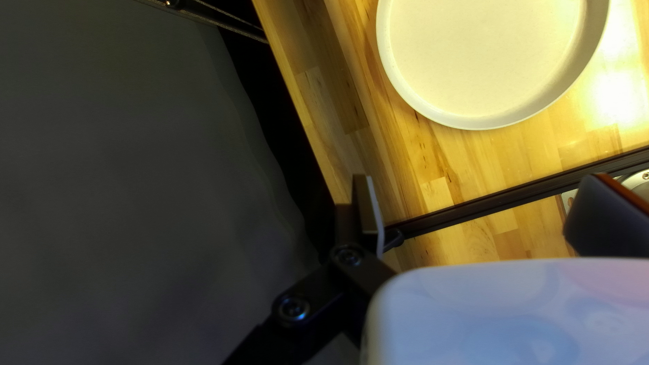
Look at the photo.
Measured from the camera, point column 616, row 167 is 44.3 cm away.
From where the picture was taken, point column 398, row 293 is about 7.4 cm away.
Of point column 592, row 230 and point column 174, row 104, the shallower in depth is point column 592, row 230.
